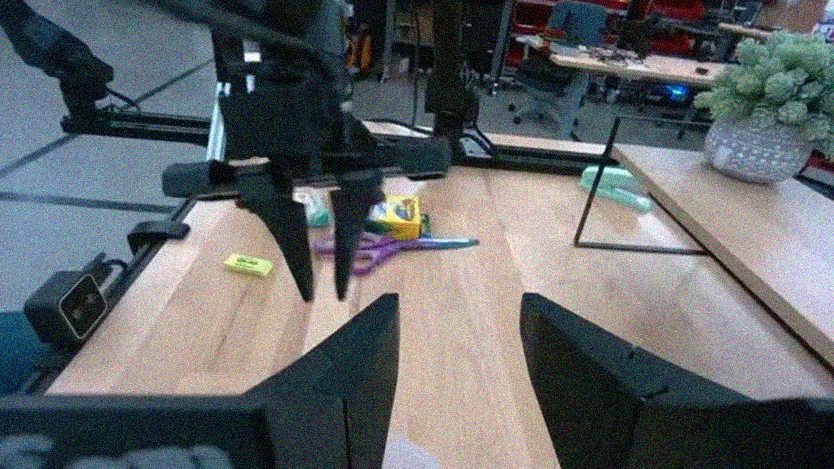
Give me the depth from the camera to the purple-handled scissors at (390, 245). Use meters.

Roughly 0.512 m

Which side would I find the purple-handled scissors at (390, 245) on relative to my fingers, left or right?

Left

